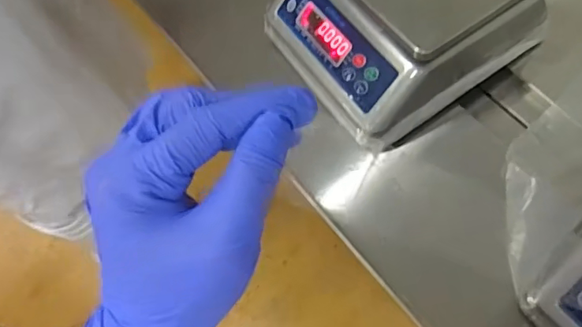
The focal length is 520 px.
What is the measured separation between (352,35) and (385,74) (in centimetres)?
6.6

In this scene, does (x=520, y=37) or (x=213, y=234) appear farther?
(x=520, y=37)

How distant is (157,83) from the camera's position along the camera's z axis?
1.22 metres

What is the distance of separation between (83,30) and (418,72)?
0.66m

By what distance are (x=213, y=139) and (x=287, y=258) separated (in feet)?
4.09

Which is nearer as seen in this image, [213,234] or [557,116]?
[213,234]

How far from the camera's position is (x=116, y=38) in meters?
1.04

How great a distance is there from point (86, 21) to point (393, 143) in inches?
25.75

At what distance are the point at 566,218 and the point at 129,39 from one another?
0.89 meters

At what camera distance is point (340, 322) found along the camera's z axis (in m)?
1.36

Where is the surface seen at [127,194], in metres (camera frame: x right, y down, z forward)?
(-0.056, 0.009, 0.201)

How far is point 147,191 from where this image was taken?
200mm

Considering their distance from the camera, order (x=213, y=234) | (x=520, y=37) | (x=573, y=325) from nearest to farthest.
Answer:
(x=213, y=234) → (x=573, y=325) → (x=520, y=37)

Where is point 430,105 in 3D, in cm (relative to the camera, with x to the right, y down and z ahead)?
(15.9, -6.7, 57.5)

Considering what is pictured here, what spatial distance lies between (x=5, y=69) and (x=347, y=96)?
55.5 cm

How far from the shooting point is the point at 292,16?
0.62 metres

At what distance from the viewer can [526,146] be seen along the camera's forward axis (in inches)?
22.20

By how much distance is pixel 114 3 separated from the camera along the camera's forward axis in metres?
1.04

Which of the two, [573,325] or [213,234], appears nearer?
[213,234]

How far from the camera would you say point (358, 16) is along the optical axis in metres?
0.56

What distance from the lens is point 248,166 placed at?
0.669 feet

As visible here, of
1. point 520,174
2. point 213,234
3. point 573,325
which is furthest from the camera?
point 520,174

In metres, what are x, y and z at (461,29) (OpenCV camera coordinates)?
(0.173, -0.135, 0.497)
